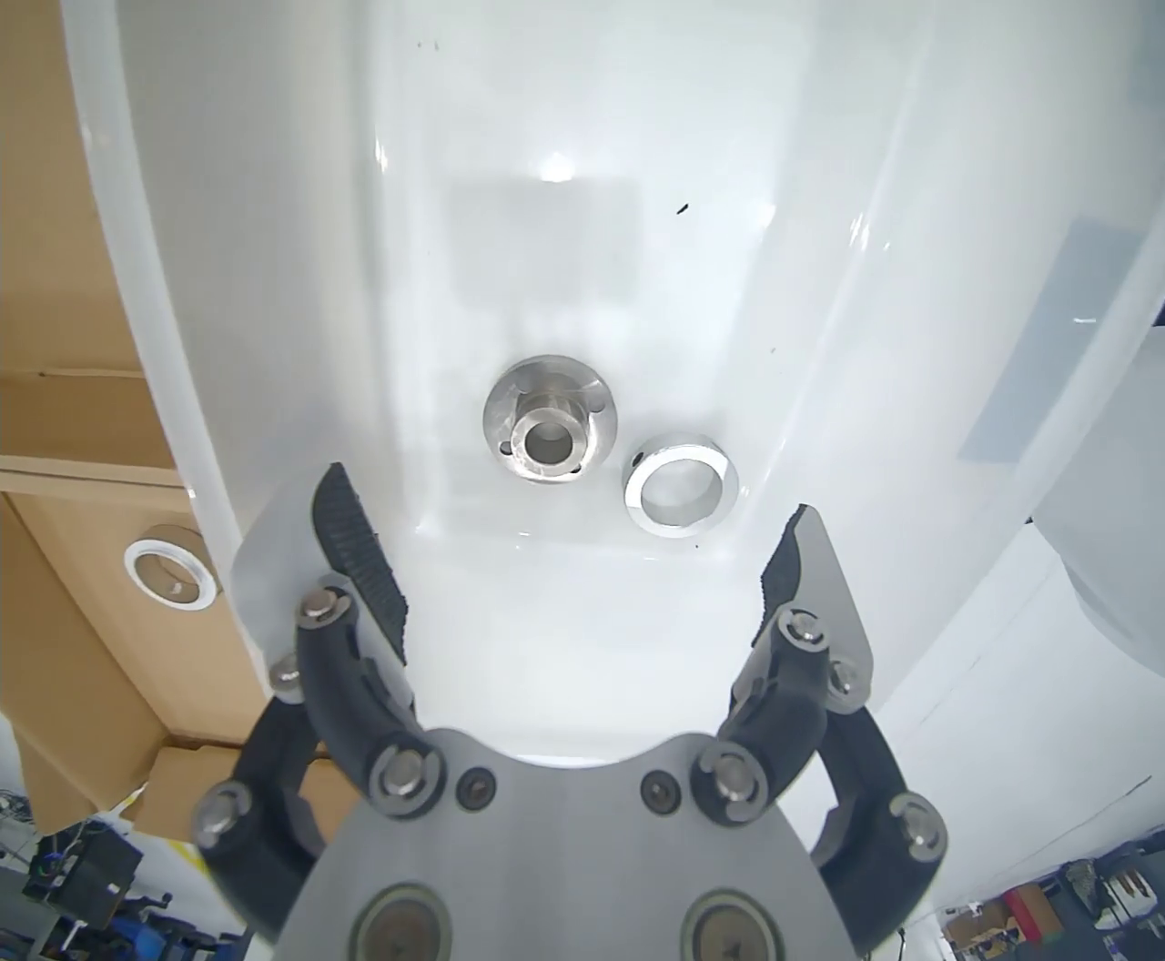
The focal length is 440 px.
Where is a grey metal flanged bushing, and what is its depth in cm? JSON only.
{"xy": [548, 419], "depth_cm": 16.3}
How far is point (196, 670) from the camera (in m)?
0.28
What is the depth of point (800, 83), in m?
0.13
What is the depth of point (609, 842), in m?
0.05
